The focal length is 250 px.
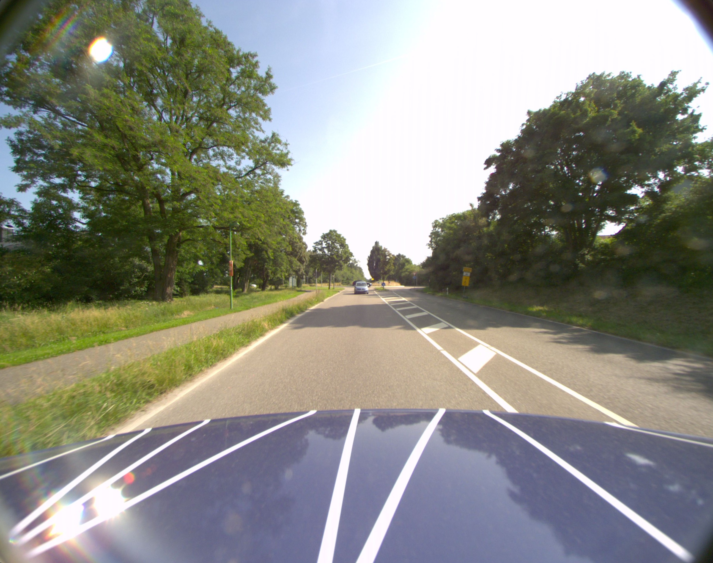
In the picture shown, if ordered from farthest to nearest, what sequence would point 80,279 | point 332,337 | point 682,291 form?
point 80,279, point 682,291, point 332,337

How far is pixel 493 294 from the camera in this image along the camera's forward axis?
23.1 metres

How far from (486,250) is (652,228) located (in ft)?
46.6

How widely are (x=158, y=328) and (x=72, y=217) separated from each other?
58.7 feet

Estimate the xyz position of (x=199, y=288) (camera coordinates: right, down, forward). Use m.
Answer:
(-17.34, 0.45, 27.38)

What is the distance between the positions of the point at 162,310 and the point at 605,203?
2168cm

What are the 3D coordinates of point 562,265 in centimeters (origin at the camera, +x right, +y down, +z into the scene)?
(1286, -121, 1577)

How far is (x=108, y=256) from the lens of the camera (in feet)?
58.7

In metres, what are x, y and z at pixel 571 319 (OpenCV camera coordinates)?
(8.87, 1.47, 10.40)

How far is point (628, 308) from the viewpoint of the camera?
10562 mm

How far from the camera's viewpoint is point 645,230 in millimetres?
11770

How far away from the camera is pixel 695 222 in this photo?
9357 mm

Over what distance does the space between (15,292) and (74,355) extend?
1003 cm

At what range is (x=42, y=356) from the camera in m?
5.90

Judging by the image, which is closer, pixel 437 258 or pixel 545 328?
pixel 545 328

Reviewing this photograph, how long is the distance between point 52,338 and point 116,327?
1.62 m

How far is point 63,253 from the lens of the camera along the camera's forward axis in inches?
718

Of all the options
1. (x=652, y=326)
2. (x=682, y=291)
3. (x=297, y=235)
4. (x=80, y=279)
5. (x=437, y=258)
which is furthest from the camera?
(x=437, y=258)

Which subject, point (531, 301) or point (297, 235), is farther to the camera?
point (297, 235)

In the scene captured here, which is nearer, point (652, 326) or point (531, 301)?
point (652, 326)

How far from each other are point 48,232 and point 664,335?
1330 inches

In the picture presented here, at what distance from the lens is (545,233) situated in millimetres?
23084

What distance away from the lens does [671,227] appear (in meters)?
11.3
